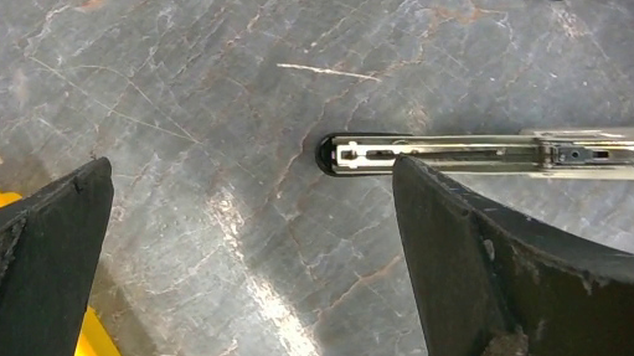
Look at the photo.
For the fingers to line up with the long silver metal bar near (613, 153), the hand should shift 8.8 in right.
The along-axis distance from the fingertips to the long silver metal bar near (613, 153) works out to 3.5 in.
